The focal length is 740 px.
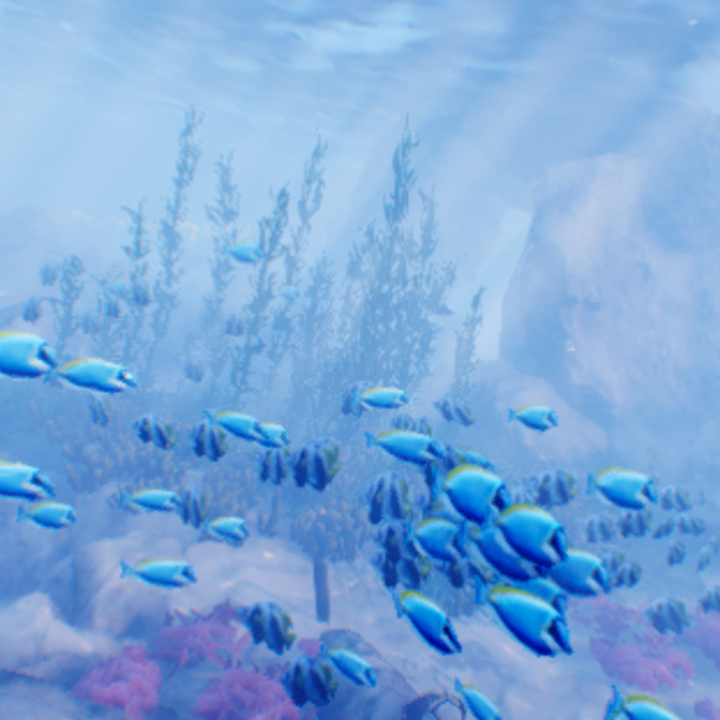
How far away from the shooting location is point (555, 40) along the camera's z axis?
2075cm

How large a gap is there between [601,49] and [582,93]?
477 cm

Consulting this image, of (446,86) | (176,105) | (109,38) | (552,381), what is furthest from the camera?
(176,105)

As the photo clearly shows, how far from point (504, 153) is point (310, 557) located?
2162 centimetres

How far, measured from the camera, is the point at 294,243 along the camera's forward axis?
2039 cm

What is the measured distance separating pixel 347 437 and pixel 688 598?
8.17 m

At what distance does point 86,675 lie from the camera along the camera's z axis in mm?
9064

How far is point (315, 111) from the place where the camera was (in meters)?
41.0

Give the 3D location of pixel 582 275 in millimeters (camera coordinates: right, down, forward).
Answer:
(6518, -2410, 21297)

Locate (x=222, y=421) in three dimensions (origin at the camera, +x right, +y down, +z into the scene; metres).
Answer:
(-1.25, 0.58, 6.87)

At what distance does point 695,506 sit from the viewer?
682 inches

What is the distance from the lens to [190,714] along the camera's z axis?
9028 millimetres

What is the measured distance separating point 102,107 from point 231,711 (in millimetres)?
61832

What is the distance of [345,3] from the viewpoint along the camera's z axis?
865 inches

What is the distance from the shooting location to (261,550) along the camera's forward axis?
13372 mm

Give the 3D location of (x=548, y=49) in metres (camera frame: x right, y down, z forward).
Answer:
(5.52, -8.98, 21.64)

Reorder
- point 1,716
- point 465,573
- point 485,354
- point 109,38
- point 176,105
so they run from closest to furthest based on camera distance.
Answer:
point 465,573
point 1,716
point 109,38
point 485,354
point 176,105

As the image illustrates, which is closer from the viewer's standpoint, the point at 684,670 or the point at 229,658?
the point at 229,658

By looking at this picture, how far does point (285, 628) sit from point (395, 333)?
12.0m

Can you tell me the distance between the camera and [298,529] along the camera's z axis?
1427 cm

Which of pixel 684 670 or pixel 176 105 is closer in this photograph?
pixel 684 670

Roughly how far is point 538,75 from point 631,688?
19.5 meters

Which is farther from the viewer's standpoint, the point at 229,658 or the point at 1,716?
the point at 229,658
